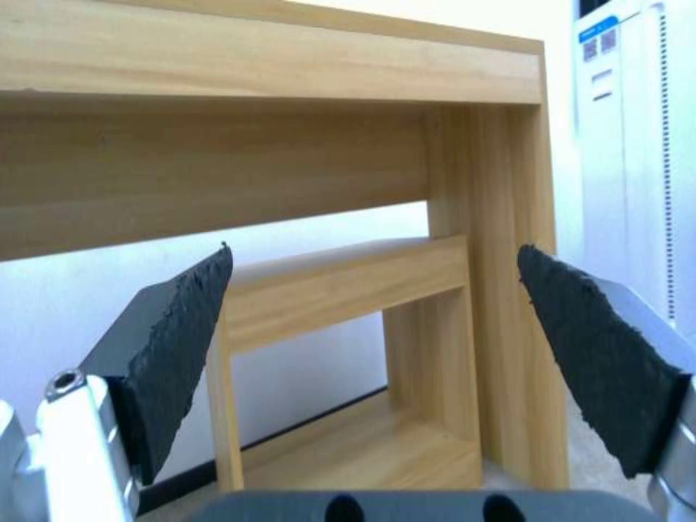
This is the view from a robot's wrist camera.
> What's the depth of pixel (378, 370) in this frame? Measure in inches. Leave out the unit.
50.3
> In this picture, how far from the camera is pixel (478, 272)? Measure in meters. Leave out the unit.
0.874
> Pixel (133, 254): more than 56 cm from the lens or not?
Yep.
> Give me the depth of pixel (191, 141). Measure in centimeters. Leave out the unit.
73.0
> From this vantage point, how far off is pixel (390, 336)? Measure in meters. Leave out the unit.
1.135
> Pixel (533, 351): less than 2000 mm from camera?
Yep.
